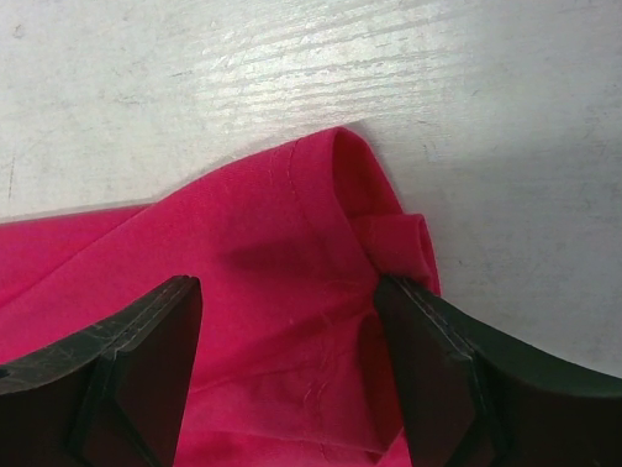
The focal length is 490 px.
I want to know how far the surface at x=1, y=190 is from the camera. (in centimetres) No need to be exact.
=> 20 centimetres.
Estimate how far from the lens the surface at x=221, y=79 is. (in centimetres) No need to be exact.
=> 15 centimetres.
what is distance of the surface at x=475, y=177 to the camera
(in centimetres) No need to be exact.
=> 14 centimetres.
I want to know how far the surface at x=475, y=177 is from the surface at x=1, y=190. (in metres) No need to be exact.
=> 0.19 metres.
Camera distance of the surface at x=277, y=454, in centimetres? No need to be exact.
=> 17 centimetres.
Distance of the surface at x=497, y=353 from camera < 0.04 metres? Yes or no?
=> No.
